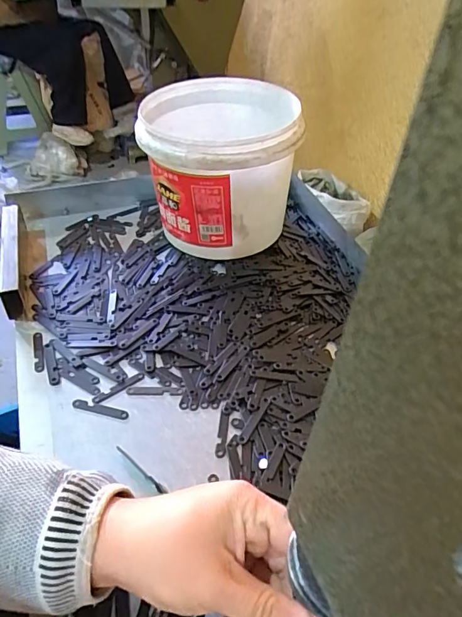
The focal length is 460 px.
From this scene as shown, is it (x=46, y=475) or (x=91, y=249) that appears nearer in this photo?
(x=46, y=475)

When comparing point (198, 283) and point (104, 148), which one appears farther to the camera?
point (104, 148)

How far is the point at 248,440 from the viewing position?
1.275 feet

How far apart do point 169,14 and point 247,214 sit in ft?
5.63

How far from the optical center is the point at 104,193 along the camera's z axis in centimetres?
66.7

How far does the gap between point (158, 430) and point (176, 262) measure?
0.23 m

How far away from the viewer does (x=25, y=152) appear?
229.4cm

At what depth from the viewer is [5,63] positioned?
2.15m

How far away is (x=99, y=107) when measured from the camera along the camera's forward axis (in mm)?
2266

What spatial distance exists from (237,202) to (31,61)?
6.717ft

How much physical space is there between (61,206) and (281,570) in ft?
1.80

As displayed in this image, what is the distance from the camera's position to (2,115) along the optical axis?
7.526 feet

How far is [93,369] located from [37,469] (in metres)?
0.17

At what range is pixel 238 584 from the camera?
0.760 ft

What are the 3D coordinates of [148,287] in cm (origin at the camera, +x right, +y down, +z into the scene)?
(-9.5, -2.4, 52.7)

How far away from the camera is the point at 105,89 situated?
2.45m

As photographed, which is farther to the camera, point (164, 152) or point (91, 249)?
point (91, 249)

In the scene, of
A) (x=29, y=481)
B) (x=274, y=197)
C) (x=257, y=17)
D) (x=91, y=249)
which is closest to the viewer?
(x=29, y=481)

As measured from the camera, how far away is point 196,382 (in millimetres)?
436

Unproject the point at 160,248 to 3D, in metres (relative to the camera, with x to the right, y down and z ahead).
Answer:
(-0.090, -0.076, 0.582)

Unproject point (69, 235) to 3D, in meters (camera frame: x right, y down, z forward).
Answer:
(-0.209, -0.095, 0.595)

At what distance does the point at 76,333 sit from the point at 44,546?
26.0 cm

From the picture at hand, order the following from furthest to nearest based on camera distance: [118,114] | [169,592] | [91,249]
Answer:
[118,114], [91,249], [169,592]
